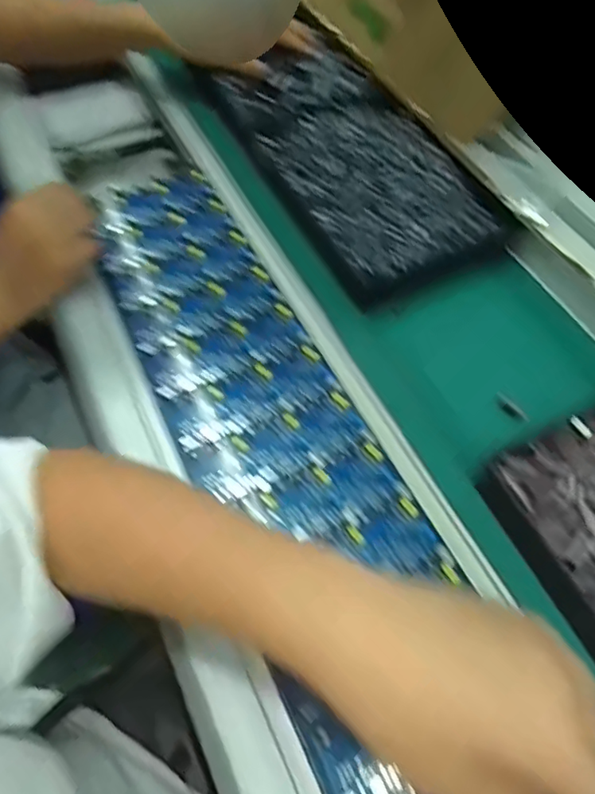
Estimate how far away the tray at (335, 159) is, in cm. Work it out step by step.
Endpoints: (193, 68), (513, 232)
Actual span: about 34.1 cm
Span in pixels = sqrt((513 - 193)^2 + (232 - 68)^2) = 360 px
Focal length: about 540 px
Depth = focal length * actual span / span in pixels = 540 * 34.1 / 360 = 51.1 cm
